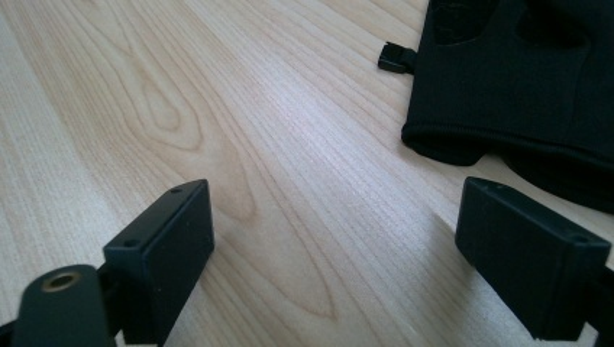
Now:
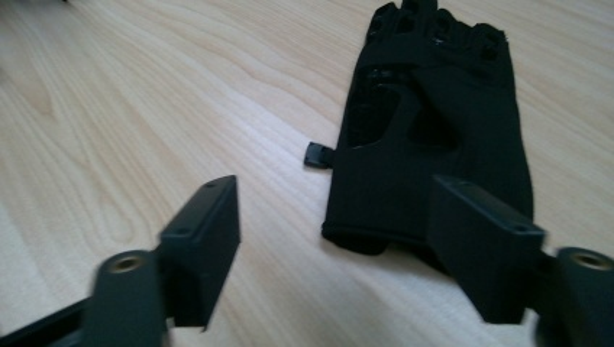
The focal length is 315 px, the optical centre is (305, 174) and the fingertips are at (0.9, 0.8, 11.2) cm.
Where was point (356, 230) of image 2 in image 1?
[452, 129]
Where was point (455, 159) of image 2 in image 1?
[581, 57]
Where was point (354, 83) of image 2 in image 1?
out of view
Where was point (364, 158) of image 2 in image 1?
[456, 56]
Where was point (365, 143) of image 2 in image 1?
[457, 42]
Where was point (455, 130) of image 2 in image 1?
[581, 26]
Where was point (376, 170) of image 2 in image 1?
[474, 68]
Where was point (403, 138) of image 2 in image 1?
[509, 33]
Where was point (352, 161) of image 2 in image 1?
[441, 59]
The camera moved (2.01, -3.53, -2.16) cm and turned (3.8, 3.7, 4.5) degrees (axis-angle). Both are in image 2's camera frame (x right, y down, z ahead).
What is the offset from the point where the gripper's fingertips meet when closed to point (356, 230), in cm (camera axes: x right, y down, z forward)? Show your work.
Match in image 1: (452, 129)
Lens distortion: small
Corrected for the turn = (452, 129) rotated by (-3.8, -3.7, -4.5) degrees = (424, 141)
Disparity in y = 141 − 230 = -89 px
Pixels from centre = 141 − 174 = -33 px
Depth = (focal length × move down − pixels from centre × move ahead) / disparity = (315 × (-3.53) − (-33) × (-2.16)) / (-89) = (-1111.95 − 71.28) / (-89) = -1183.23 / (-89) = 13.3 cm
Right of the camera = (x − centre x) × depth / focal length = (356 − 305) × 13.3 / 315 = 2.2 cm
Down from the camera = (y − centre y) × depth / focal length = (230 − 174) × 13.3 / 315 = 2.4 cm
From the fingertips = (right, down, depth) − fingertips = (2.2, 2.4, 13.3) − (0.9, 0.8, 11.2) = (1.3, 1.6, 2.1) cm
Would the fingertips close on that exact spot? no
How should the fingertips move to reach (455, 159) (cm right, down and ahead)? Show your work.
Match in image 1: (581, 57)
Lens distortion: small
Corrected for the turn = (581, 57) rotated by (-3.8, -3.7, -4.5) degrees = (533, 67)
Disparity in y = 67 − 159 = -92 px
Pixels from centre = 67 − 174 = -107 px
Depth = (focal length × move down − pixels from centre × move ahead) / disparity = (315 × (-3.53) − (-107) × (-2.16)) / (-92) = (-1111.95 − 231.12) / (-92) = -1343.07 / (-92) = 14.6 cm
Right of the camera = (x − centre x) × depth / focal length = (455 − 305) × 14.6 / 315 = 7.0 cm
Down from the camera = (y − centre y) × depth / focal length = (159 − 174) × 14.6 / 315 = -0.7 cm
From the fingertips = (right, down, depth) − fingertips = (7.0, -0.7, 14.6) − (0.9, 0.8, 11.2) = (6.1, -1.5, 3.4) cm
Would the fingertips close on that exact spot? no
